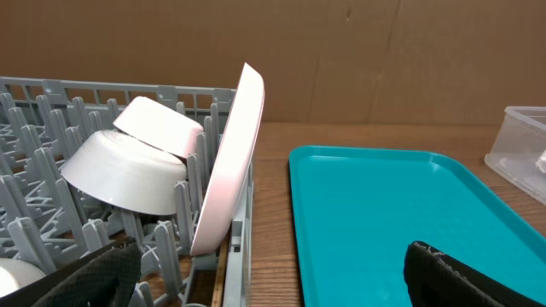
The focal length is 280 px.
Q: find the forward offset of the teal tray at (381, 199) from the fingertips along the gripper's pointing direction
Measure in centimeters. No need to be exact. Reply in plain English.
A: Depth-wise, along the approach, the teal tray at (381, 199) lies in front of the fingers by 26 centimeters.
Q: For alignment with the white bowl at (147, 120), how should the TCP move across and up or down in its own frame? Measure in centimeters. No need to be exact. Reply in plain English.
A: The alignment correction needed for the white bowl at (147, 120) in gripper coordinates is 15 centimeters to the left and 4 centimeters down.
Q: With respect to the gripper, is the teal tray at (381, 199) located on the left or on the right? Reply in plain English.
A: For alignment with the teal tray at (381, 199), the direction of travel is right.
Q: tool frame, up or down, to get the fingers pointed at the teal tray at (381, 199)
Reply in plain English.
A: To aim directly at the teal tray at (381, 199), the end effector must shift, in its own frame, down.
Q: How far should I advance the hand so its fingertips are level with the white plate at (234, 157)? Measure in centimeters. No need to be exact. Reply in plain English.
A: The axial distance from the jaws to the white plate at (234, 157) is 9 centimeters.
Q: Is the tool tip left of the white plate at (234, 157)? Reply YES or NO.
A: NO
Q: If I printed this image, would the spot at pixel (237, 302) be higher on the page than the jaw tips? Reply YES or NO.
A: NO.
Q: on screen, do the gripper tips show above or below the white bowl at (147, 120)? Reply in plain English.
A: In the photo, the gripper tips are below the white bowl at (147, 120).
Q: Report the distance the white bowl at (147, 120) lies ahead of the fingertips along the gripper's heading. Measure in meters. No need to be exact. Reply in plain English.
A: In the pointing direction, the distance still to close between the jaws and the white bowl at (147, 120) is 0.25 meters.
